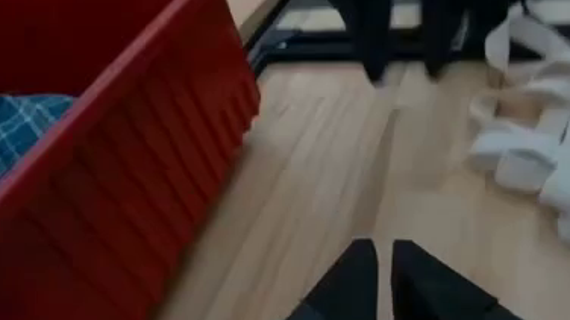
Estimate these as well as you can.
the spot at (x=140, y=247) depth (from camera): 47 cm
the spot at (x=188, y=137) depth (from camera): 54 cm
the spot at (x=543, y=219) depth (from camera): 48 cm
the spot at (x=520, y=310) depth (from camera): 41 cm
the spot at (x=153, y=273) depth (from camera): 49 cm
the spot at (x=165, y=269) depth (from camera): 51 cm
